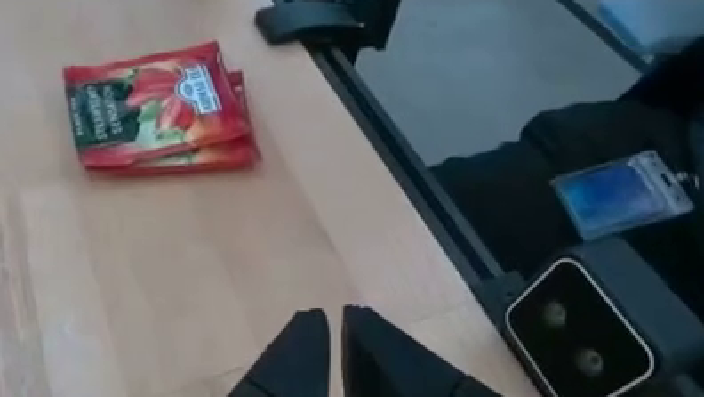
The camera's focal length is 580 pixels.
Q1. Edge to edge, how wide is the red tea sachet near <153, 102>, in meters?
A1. around 0.072 meters

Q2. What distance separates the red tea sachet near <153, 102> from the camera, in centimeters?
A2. around 25.8 centimeters

